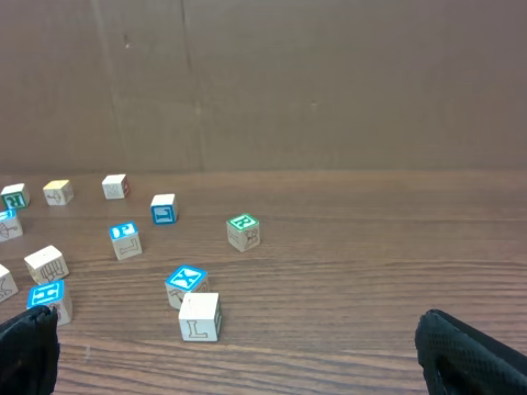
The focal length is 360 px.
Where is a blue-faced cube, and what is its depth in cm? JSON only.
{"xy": [188, 280], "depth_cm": 33.4}
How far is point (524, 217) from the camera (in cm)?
44.3
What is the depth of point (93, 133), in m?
0.65
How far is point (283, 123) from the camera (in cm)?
59.1
